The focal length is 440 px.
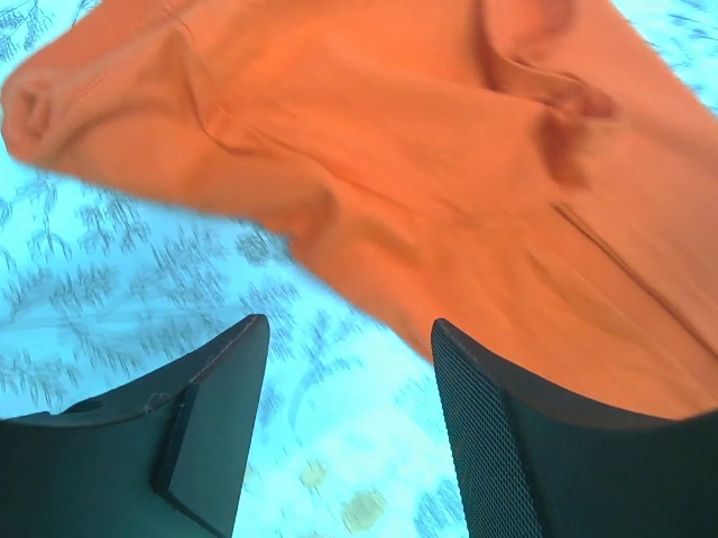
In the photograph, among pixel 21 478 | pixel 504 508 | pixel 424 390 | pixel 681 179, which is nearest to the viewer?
pixel 21 478

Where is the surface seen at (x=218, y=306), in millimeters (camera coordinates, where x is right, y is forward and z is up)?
(-65, 216, -16)

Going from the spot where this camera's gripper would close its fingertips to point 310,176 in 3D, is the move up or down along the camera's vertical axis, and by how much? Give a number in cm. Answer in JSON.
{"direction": "up", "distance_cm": 6.3}

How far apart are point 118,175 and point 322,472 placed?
0.18 m

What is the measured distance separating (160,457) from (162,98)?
0.17 meters

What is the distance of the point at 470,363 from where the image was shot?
100 millimetres

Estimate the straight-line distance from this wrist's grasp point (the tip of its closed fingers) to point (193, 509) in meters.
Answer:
0.08

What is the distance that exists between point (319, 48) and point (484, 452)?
0.19 metres

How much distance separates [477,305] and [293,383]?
4.27 inches

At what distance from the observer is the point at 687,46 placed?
25.6 cm

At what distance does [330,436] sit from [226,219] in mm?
127

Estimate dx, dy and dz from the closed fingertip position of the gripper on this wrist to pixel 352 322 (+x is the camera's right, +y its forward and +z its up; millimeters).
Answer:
(3, 82, -8)

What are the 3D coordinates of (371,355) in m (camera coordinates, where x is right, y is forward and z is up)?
(0.012, 0.236, -0.044)

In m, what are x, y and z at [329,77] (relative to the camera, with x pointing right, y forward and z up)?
(-0.010, 0.210, 0.093)

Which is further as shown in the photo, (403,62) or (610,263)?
(610,263)

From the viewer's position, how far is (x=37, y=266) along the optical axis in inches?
7.72

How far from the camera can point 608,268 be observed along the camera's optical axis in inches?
10.24

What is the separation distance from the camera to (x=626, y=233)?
0.26 metres

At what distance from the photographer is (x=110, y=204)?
20.0 cm

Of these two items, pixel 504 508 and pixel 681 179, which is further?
pixel 681 179

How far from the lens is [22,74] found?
184 millimetres

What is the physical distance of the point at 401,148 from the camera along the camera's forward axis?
0.22 metres

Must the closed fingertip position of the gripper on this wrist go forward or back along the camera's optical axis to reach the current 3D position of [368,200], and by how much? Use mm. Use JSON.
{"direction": "forward", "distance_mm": 65}

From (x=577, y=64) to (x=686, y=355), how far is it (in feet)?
0.65

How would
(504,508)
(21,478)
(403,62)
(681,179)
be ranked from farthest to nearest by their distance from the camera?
1. (681,179)
2. (403,62)
3. (504,508)
4. (21,478)

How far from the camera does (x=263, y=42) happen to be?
0.20 meters
